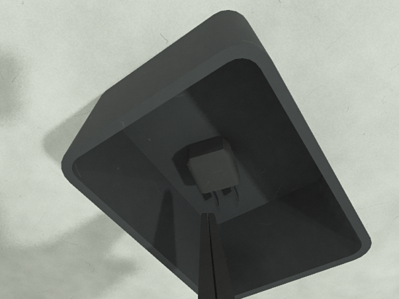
Distance the end effector must still advance to draw even with the bin at (264, 147), in cm?
=> 4.6
So if I just push forward from here, do I pass within 2.5 centimetres of the bin at (264, 147)?
=> No
